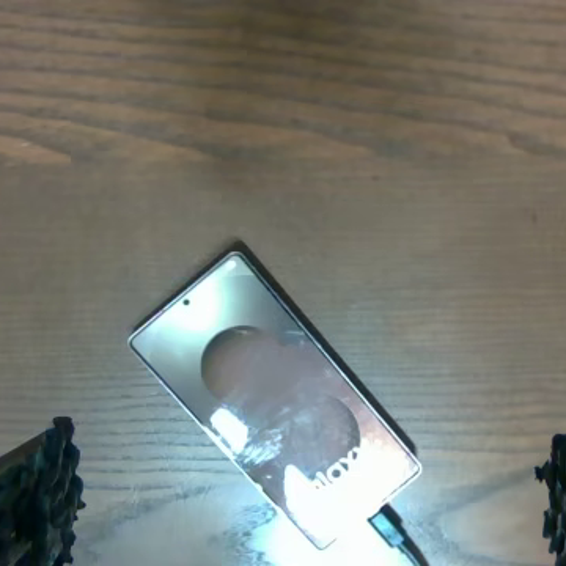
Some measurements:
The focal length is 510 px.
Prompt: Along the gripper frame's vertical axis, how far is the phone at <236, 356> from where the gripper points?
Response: 8.3 cm down

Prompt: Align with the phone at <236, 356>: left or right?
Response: left

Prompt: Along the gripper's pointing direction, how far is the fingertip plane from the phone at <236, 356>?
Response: 15.7 cm

